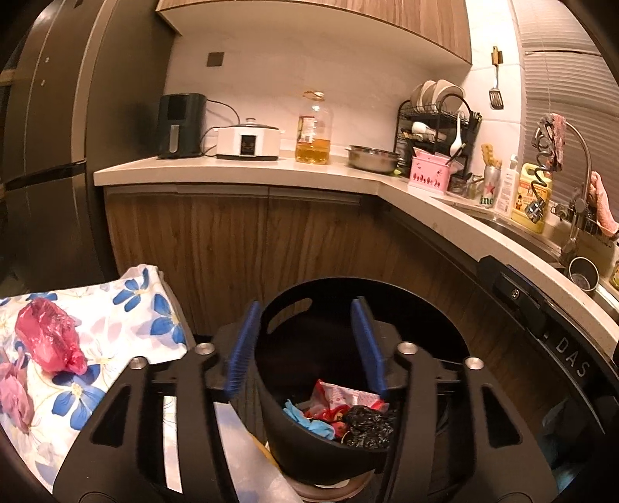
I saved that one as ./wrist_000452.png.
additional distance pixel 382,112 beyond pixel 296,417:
87.6 centimeters.
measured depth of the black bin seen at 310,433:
11.5 centimeters.
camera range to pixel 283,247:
77.5 centimeters.
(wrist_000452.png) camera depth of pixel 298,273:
82.6 centimeters.
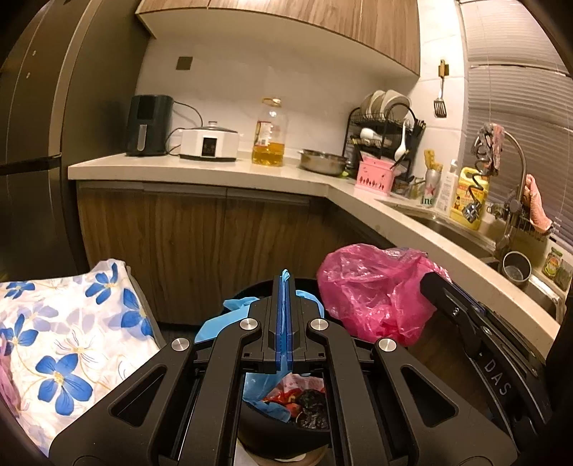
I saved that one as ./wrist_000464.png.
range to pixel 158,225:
67.0 centimeters.
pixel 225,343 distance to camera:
6.8 centimeters.
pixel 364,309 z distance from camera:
15.1 centimeters.
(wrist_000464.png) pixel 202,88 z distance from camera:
96.9 centimeters.
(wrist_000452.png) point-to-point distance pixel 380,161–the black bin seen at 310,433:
108.1 centimeters.
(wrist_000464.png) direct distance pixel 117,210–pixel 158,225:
17.6 centimeters.
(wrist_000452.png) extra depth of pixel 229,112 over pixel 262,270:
21.8 centimeters.
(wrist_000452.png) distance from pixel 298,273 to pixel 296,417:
58.6 centimeters.
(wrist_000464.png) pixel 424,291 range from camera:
12.3 centimeters.
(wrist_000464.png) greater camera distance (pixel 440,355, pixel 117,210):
Pixel 117,210.
